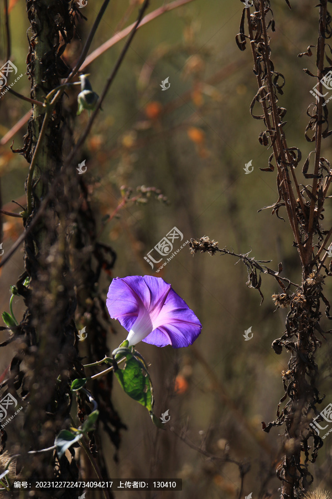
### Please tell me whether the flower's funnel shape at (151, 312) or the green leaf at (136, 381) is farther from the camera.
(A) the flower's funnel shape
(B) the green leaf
A

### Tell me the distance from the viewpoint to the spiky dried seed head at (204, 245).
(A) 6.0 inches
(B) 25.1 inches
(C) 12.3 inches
C

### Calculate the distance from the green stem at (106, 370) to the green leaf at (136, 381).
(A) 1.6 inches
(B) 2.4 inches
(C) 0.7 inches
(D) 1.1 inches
C

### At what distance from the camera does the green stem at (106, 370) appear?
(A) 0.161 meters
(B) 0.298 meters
B

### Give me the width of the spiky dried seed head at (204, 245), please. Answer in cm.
0.9 centimeters.

